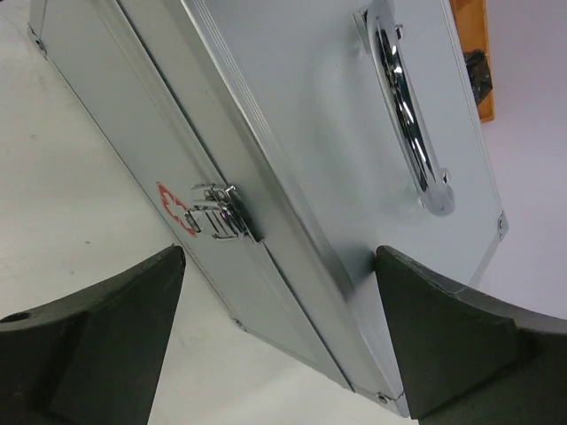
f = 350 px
Prompt: What is the remaining forward travel for the fingers to reach the curved metal handle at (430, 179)?
Response: 1.9 cm

Prompt: How far must the arm move sideways so the gripper is aligned with the curved metal handle?
Response: right: 6.2 cm

